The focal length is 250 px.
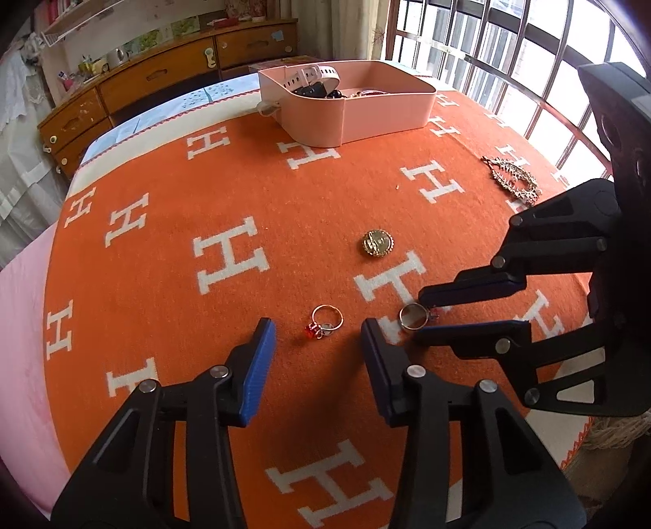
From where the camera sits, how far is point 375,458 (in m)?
0.091

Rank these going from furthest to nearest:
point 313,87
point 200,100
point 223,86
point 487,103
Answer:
point 487,103 > point 223,86 > point 200,100 > point 313,87

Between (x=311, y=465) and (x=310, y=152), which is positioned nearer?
(x=311, y=465)

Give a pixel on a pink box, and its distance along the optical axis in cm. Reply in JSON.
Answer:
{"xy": [354, 104], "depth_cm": 18.3}

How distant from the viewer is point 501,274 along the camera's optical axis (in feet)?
0.320

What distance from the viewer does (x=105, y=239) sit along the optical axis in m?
0.157

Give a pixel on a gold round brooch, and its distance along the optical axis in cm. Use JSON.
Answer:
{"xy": [377, 243], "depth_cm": 15.2}

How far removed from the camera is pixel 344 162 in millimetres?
201

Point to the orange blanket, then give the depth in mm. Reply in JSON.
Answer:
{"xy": [171, 293], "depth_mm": 136}

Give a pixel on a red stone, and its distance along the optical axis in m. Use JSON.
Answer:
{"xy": [326, 324], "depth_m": 0.129}

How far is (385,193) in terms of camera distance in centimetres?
18.1

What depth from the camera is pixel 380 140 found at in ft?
0.726

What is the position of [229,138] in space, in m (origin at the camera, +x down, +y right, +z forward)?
(-0.119, -0.091, 0.223)

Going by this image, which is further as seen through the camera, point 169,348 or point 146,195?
point 146,195

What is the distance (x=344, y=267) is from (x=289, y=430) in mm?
97

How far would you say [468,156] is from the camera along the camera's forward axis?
0.719 feet

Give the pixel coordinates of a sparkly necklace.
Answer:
[514, 179]

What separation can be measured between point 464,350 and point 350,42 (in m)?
0.807

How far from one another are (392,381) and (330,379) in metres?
0.049

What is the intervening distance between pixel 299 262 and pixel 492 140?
30.7cm

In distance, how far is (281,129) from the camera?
0.755 feet

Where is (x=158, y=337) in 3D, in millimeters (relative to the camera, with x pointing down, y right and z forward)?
(49, -95, 121)

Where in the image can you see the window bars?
[509, 61]
